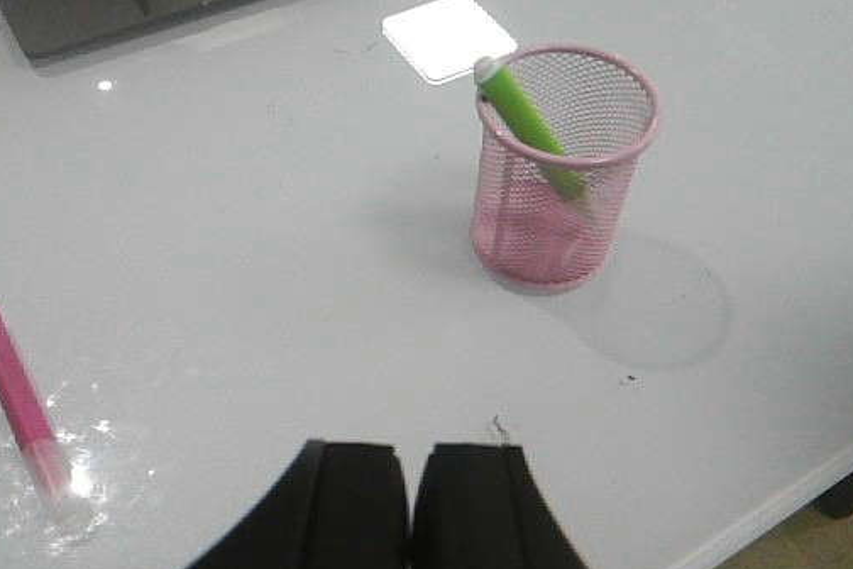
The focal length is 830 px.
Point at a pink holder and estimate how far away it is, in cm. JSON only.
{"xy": [540, 239], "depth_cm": 42.5}
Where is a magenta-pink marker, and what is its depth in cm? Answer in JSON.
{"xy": [26, 412], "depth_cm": 39.5}
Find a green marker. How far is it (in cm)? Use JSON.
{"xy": [500, 85], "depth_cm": 38.9}
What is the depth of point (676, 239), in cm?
48.3
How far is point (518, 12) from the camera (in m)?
0.609
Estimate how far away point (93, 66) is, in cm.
56.1
